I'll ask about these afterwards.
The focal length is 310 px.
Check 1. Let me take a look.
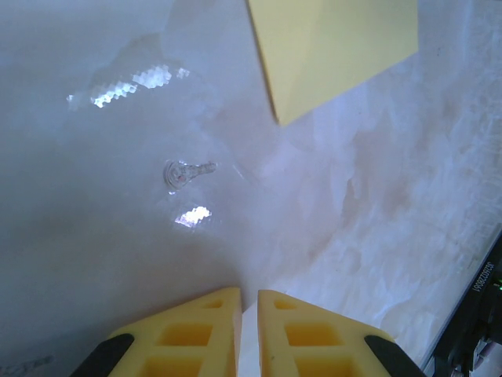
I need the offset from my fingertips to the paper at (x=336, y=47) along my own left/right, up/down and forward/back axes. right: 29mm / up: 70mm / forward: 45mm
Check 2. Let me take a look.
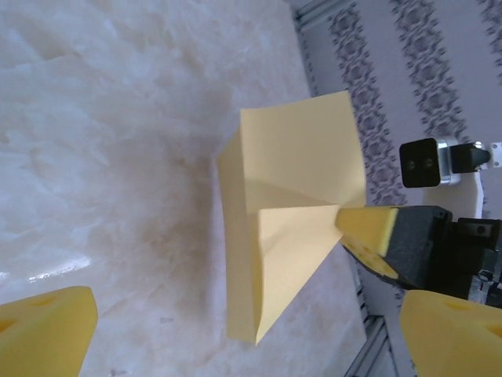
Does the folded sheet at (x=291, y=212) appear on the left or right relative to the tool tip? right
